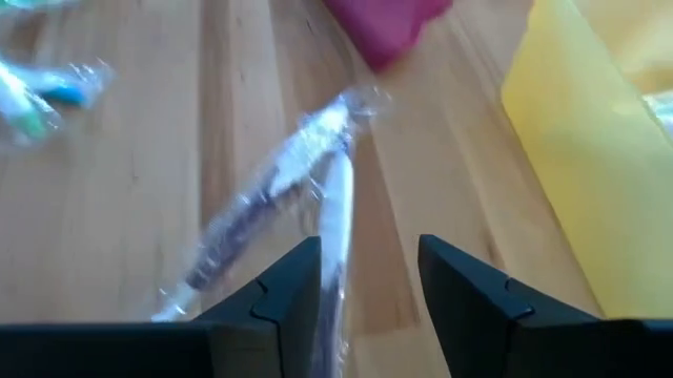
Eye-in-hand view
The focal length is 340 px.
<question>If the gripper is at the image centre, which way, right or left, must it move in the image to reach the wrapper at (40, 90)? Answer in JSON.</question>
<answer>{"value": "left"}</answer>
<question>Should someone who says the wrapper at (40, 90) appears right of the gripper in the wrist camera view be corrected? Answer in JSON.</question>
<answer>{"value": "yes"}</answer>
